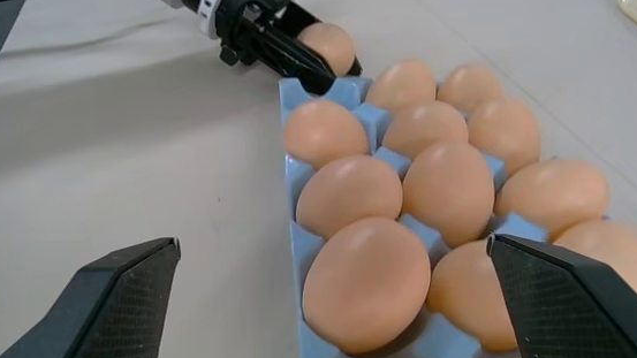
1. Does the held egg seen at column 326, row 44 stretch wider than 6.7 centimeters? Yes or no?
No.
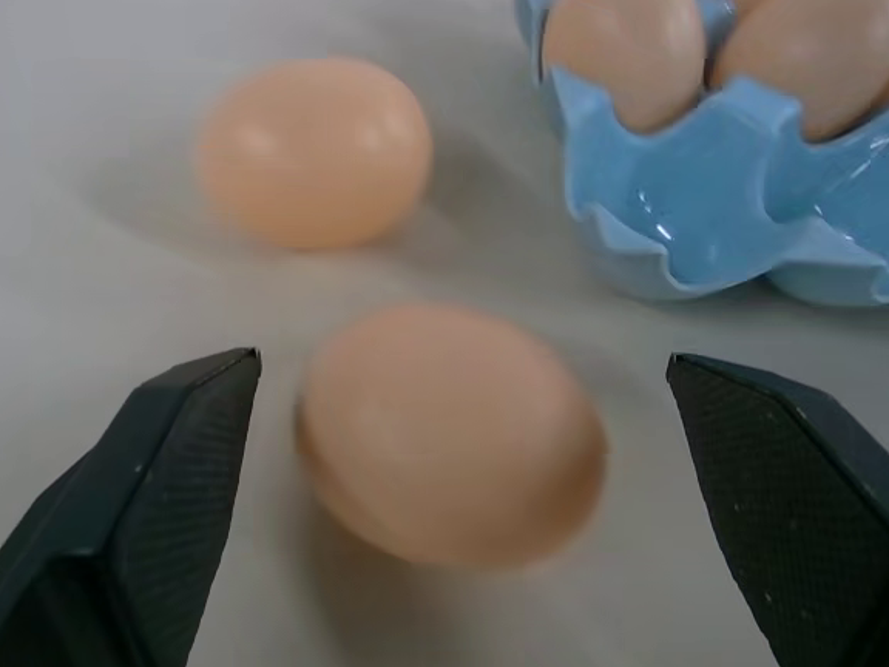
2. Does the loose egg seen at column 449, row 431 stretch wider than 2 centimeters? Yes or no?
Yes.
